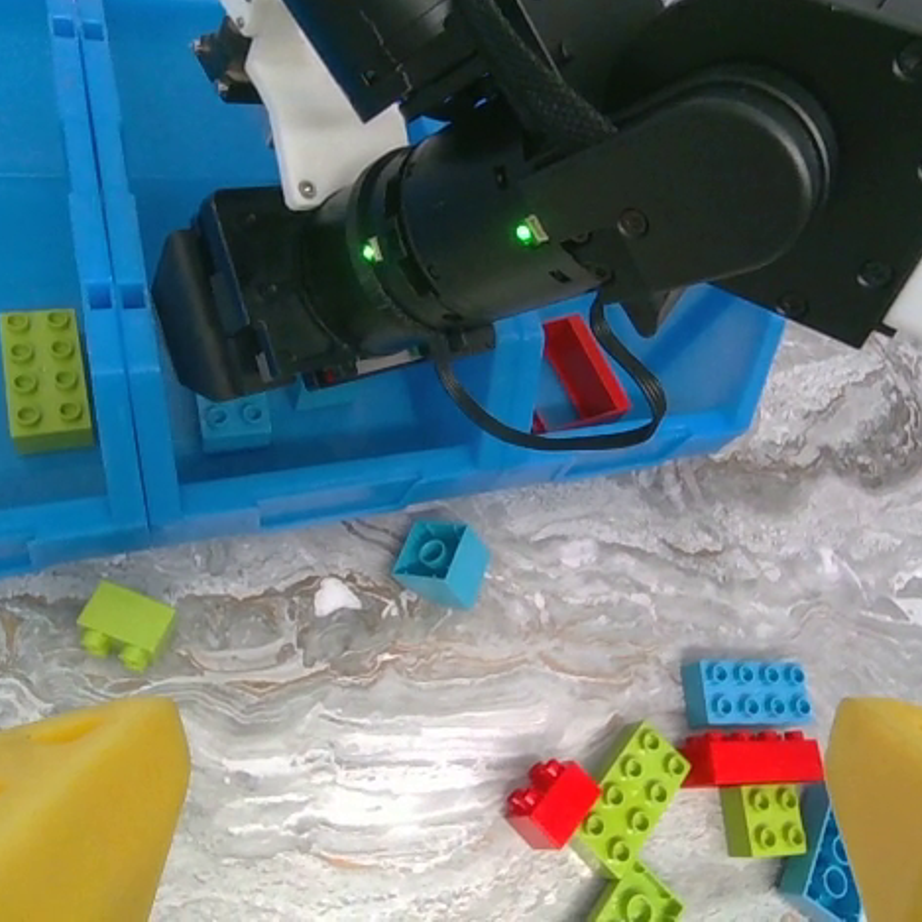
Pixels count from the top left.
Q1. What depth would a depth sensor at the camera report for the light blue cube at (x=441, y=561)?
A1. Roughly 36.8 cm

Q2. How broad is the small green brick at (x=124, y=620)?
A2. Roughly 3.4 cm

Q3. At what distance from the camera does the small green brick at (x=124, y=620) appear?
A3. Roughly 30.1 cm

